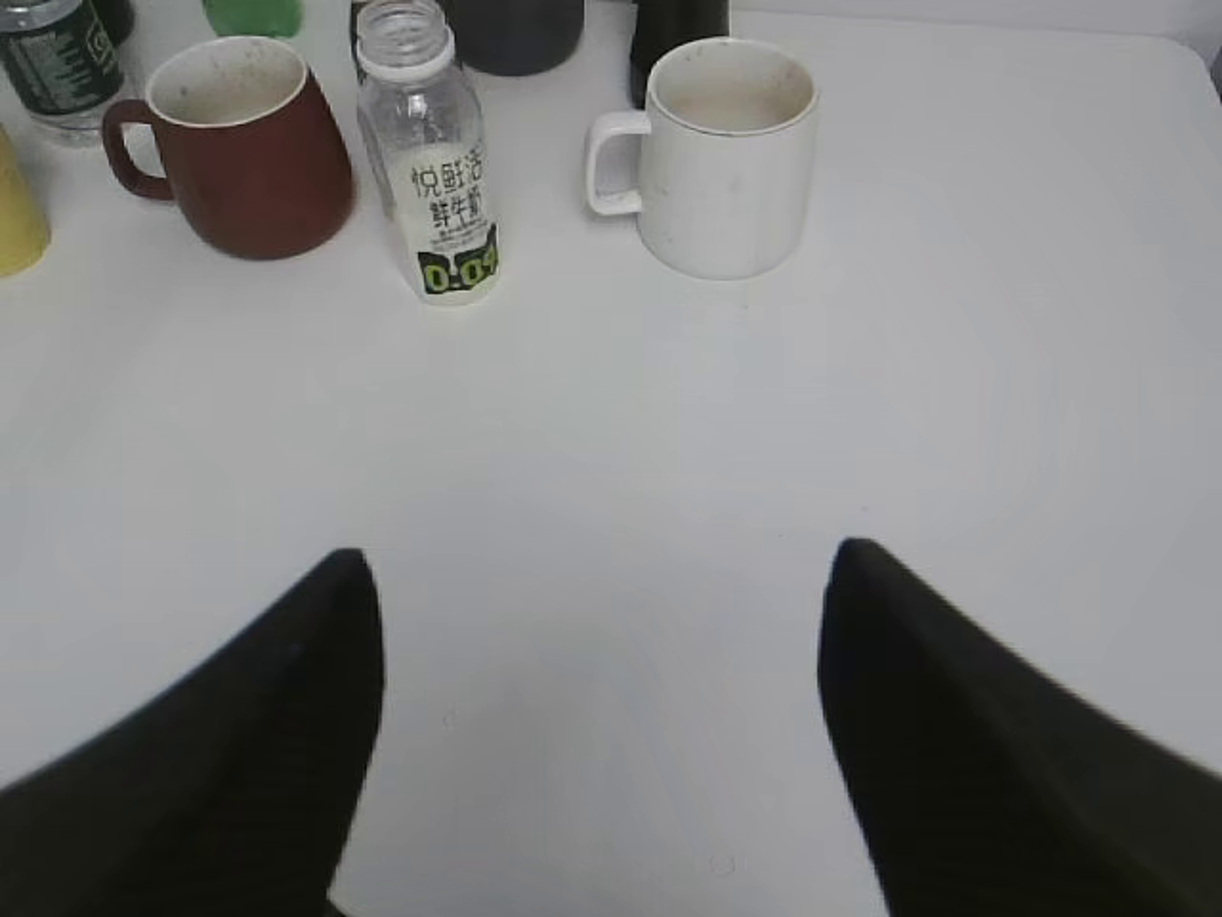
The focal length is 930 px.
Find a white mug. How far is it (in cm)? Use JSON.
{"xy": [726, 165], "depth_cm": 43.0}
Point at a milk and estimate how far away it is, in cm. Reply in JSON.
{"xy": [436, 169], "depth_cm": 40.4}
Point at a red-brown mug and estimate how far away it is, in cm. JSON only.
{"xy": [247, 153], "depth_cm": 43.9}
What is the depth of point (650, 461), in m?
0.410
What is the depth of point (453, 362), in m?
0.446
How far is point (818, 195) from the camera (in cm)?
51.3
